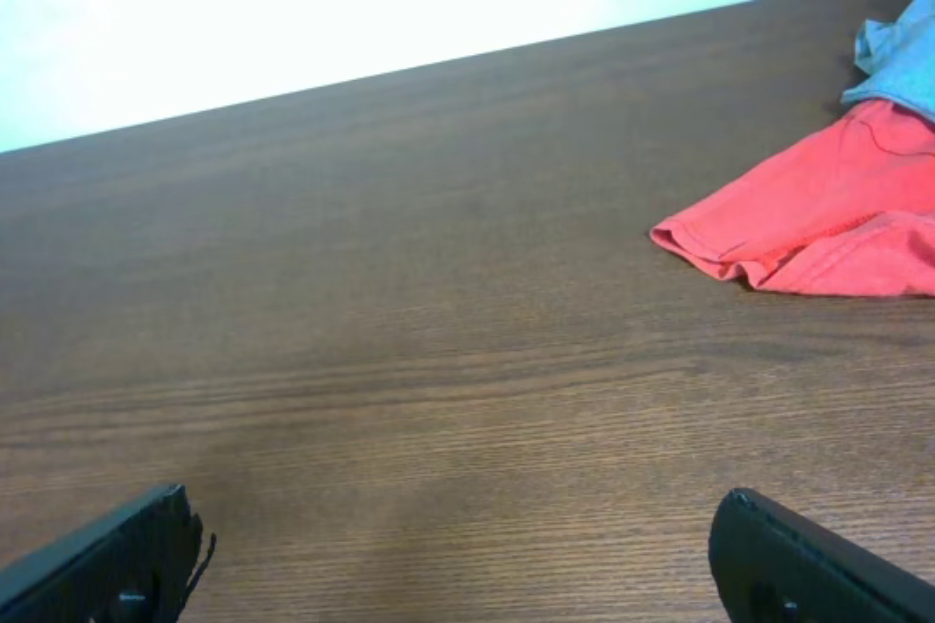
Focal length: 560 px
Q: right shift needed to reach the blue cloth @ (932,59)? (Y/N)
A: Y
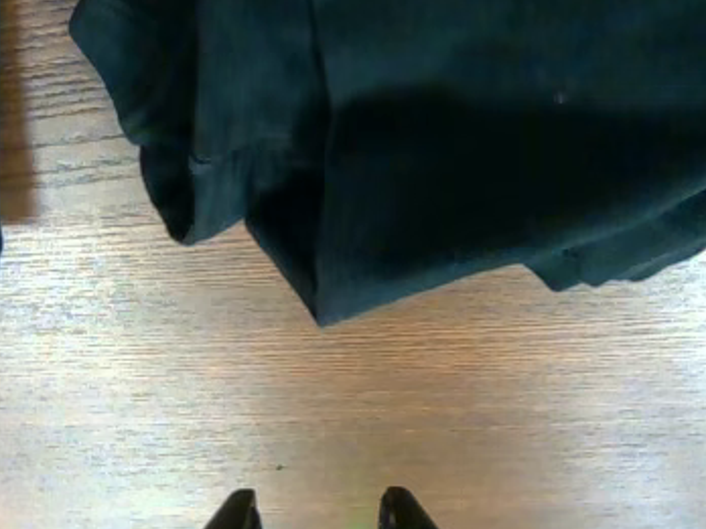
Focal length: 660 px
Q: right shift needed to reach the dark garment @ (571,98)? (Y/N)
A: Y
